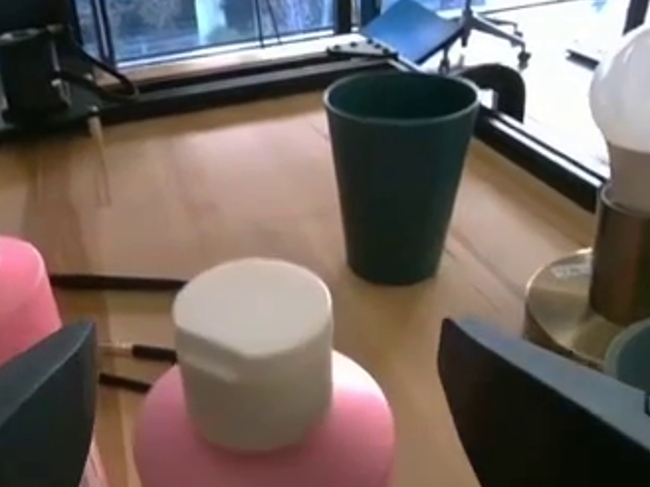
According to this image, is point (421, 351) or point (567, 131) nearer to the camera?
point (421, 351)

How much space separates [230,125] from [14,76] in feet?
0.678

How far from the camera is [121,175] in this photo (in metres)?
0.516

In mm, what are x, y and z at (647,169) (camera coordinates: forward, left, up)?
(280, -127, 30)

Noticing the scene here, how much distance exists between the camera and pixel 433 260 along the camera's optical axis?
0.383 m

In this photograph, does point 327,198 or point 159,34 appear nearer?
point 327,198

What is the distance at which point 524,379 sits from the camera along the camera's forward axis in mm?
87

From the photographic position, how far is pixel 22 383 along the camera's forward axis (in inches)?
2.90

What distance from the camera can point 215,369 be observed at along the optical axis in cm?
9.8

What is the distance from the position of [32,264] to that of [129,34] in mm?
3618

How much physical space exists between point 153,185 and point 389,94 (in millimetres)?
211

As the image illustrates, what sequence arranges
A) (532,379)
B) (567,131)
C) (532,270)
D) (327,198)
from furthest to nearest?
(567,131) > (327,198) > (532,270) > (532,379)

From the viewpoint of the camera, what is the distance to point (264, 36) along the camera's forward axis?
11.926 ft

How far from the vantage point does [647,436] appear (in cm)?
7.0

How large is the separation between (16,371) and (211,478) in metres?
0.041

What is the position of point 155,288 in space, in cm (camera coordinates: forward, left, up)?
(38.0, 10.3, -2.7)

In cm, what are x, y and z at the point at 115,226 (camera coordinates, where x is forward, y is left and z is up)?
(44.4, 15.0, 1.2)

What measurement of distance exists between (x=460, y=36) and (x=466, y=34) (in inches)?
2.96

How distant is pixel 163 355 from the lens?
32.9 cm

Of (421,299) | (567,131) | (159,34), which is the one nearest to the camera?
(421,299)

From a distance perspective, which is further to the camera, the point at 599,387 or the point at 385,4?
the point at 385,4

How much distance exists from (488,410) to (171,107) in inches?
22.97

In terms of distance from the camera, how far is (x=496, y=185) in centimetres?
49.1
